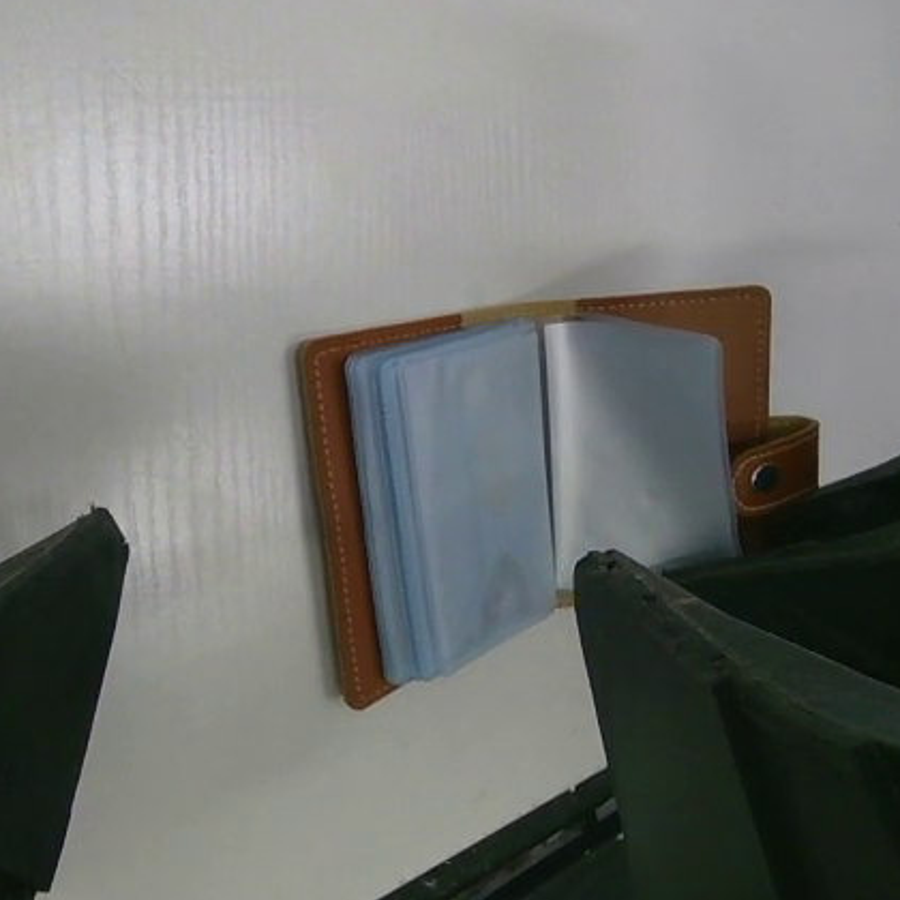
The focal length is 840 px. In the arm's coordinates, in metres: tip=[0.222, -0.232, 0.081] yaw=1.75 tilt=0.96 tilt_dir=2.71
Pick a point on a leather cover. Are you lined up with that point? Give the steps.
Leather cover: pixel (772, 448)
Where the gripper would land if lowered vertically: (178, 514)
Offset right in the image: about 0.168 m
Offset up in the image: about 0.008 m
Image right, in the arm's axes = (cos(yaw), sin(yaw)) = (cos(1.75), sin(1.75)) = (-0.178, 0.984)
Image up, in the arm's axes = (-sin(yaw), cos(yaw)) = (-0.984, -0.178)
Move = offset right * image right + offset up * image up = 0.168 * (-0.178, 0.984) + 0.008 * (-0.984, -0.178) = (-0.038, 0.164) m
New position = tip + move = (0.222, -0.232) + (-0.038, 0.164) = (0.184, -0.068) m
Length of the move = sqrt((-0.038)^2 + 0.164^2) = 0.168 m
Lined up (within 0.02 m)? 0.168 >= 0.02, so no
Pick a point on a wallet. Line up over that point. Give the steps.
Wallet: pixel (487, 442)
Where the gripper would land if lowered vertically: (178, 514)
Offset right in the image: about 0.090 m
Offset up in the image: about 0.012 m
Image right, in the arm's axes = (cos(yaw), sin(yaw)) = (cos(1.75), sin(1.75)) = (-0.178, 0.984)
Image up, in the arm's axes = (-sin(yaw), cos(yaw)) = (-0.984, -0.178)
Move = offset right * image right + offset up * image up = 0.090 * (-0.178, 0.984) + 0.012 * (-0.984, -0.178) = (-0.028, 0.086) m
New position = tip + move = (0.222, -0.232) + (-0.028, 0.086) = (0.194, -0.146) m
Length of the move = sqrt((-0.028)^2 + 0.086^2) = 0.090 m
Already lined up (within 0.02 m)? 0.090 >= 0.02, so no
